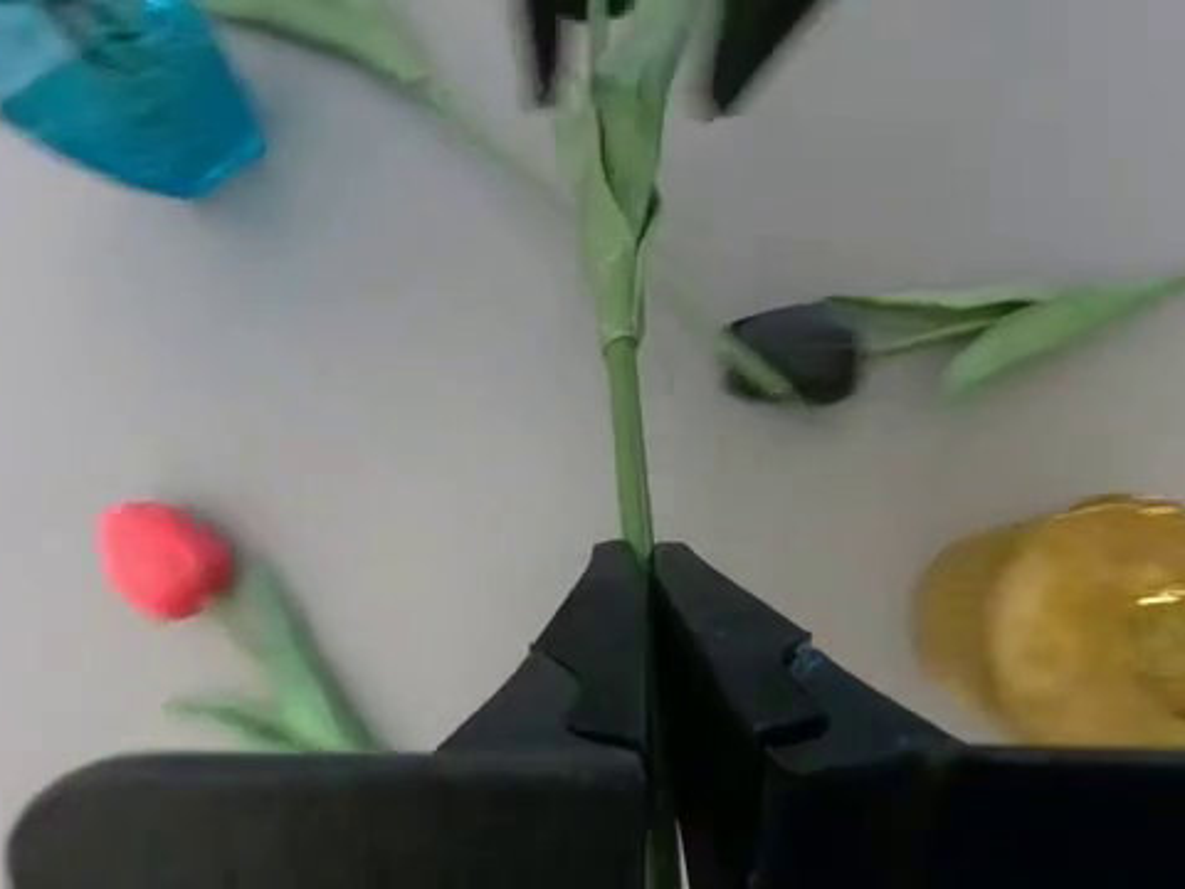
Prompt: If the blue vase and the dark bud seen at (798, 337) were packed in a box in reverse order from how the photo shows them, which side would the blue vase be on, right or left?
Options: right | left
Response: right

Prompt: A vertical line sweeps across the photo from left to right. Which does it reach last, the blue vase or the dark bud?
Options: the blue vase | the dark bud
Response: the dark bud

